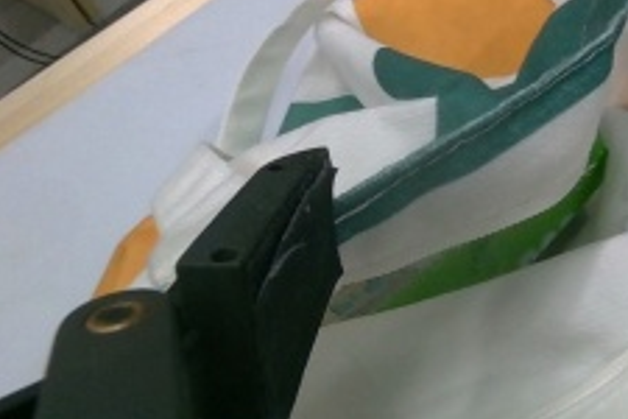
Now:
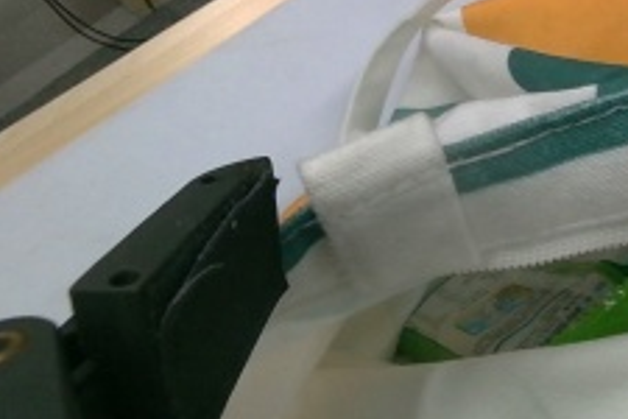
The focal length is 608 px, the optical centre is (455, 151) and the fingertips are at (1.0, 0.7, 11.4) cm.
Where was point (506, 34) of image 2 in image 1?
[384, 30]
